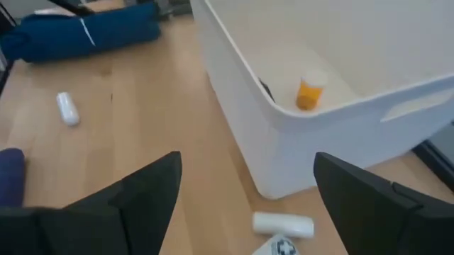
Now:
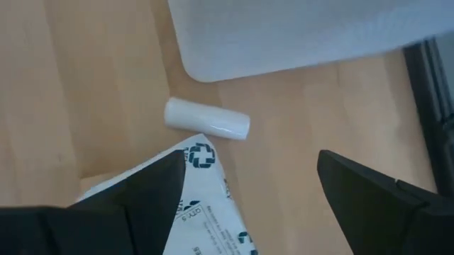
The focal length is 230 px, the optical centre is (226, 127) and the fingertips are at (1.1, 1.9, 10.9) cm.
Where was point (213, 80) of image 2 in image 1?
[280, 196]
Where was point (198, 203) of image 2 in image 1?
out of view
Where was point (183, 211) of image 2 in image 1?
out of view
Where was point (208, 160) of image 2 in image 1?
[291, 251]
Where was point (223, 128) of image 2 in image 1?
[295, 229]
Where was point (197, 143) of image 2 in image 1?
[281, 239]
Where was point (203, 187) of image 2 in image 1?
out of view
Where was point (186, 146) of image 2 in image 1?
[274, 241]
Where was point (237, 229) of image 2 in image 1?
out of view
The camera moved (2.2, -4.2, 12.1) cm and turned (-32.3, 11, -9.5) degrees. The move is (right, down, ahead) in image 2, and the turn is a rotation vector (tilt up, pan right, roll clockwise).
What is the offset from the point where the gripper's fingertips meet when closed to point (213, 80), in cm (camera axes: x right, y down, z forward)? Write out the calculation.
Same point in image 1: (280, 196)
Lens distortion: small
Corrected for the turn = (280, 196) rotated by (32.3, -11, 9.5) degrees = (233, 67)
Disparity in x = 233 - 213 = 20 px
Pixels from centre = 233 - 226 = 7 px
Depth = (focal length · move right - pixels from centre · move ahead) / disparity = (230 · 2.2 - 7 · 12.1) / 20 = (506 - 84.7) / 20 = 421.3 / 20 = 21.1 cm
Right of the camera = (x - centre x) · depth / focal length = (213 - 226) · 21.1 / 230 = -1.2 cm
Down from the camera = (y - centre y) · depth / focal length = (80 - 127) · 21.1 / 230 = -4.3 cm
Offset = (right, down, depth) - fingertips = (-1.2, -4.3, 21.1) - (1.1, 1.9, 10.9) = (-2.3, -6.2, 10.2) cm
Between the fingers? no
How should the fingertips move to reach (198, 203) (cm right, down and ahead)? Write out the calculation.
Same point in image 1: out of view, so can't triangulate
Estimated depth ≈ 17.2 cm
Right of the camera = (x - centre x) · depth / focal length = (198 - 226) · 17.2 / 230 = -2.1 cm
Down from the camera = (y - centre y) · depth / focal length = (203 - 127) · 17.2 / 230 = 5.7 cm
Offset = (right, down, depth) - fingertips = (-2.1, 5.7, 17.2) - (1.1, 1.9, 10.9) = (-3.2, 3.8, 6.3) cm
Between the fingers? no
